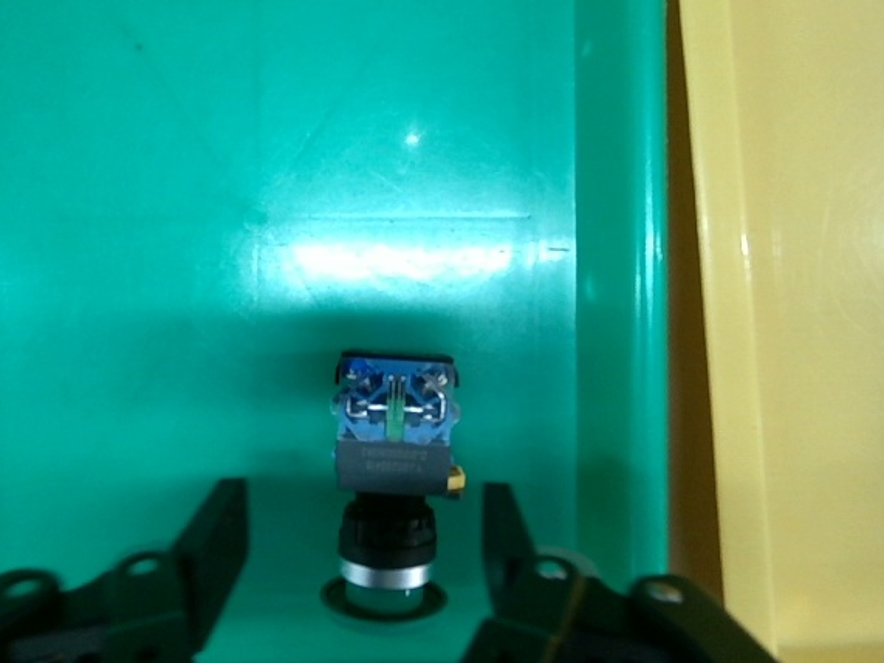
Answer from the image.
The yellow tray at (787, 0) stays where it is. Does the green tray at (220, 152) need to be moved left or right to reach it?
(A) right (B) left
(A)

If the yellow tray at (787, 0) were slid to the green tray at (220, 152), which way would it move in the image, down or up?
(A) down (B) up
(A)

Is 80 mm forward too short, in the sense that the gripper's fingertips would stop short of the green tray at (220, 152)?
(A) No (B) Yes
(A)

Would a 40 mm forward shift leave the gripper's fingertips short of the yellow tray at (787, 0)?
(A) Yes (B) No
(A)

